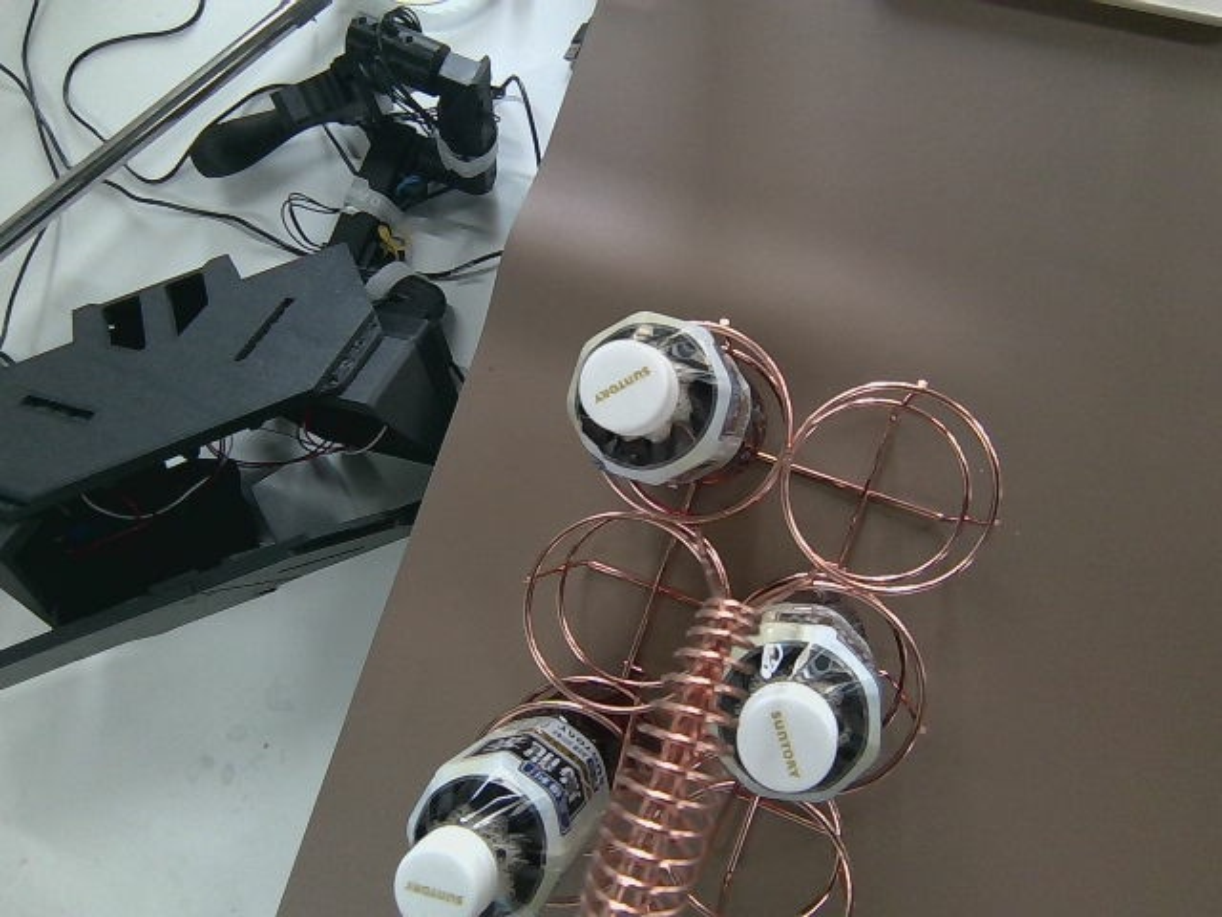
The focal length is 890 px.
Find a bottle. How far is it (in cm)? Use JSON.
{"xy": [663, 409], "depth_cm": 37.9}
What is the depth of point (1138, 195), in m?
0.473
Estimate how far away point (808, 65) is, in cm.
51.7
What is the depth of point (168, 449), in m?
0.523
